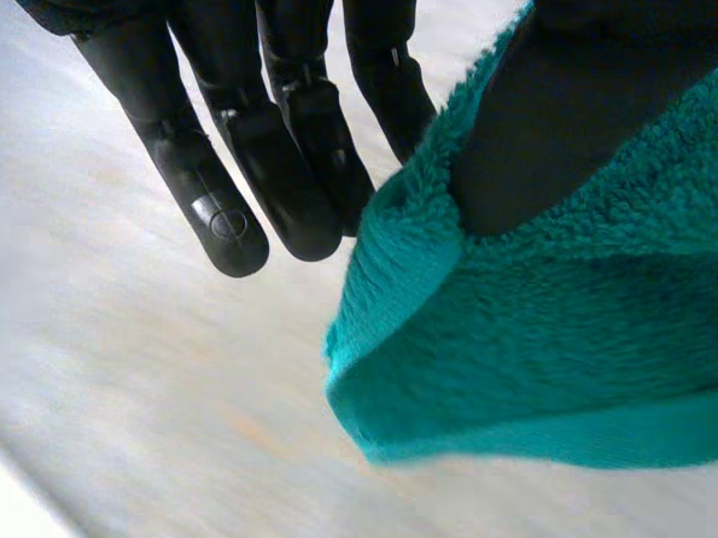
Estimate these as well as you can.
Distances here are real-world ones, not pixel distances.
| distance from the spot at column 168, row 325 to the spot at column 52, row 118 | 47 cm. |
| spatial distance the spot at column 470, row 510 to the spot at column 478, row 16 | 60 cm. |
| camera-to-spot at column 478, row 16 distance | 62 cm. |
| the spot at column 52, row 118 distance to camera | 81 cm. |
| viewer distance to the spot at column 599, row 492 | 44 cm. |
